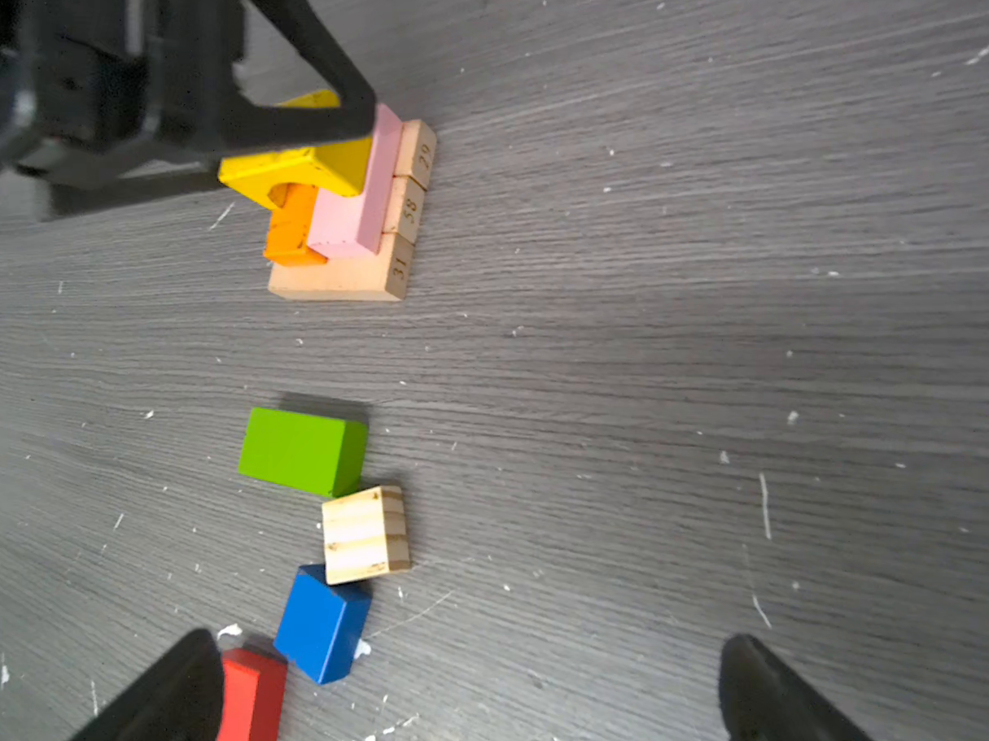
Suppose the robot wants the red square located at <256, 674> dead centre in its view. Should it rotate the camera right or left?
left

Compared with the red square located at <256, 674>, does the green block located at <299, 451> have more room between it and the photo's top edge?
no

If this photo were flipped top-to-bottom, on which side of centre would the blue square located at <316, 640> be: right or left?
left

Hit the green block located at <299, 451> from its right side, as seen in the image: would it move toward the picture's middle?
no

